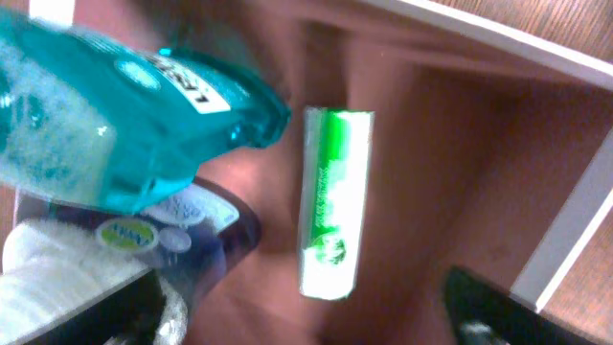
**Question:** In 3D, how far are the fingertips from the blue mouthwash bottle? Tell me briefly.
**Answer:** approx 6.8 centimetres

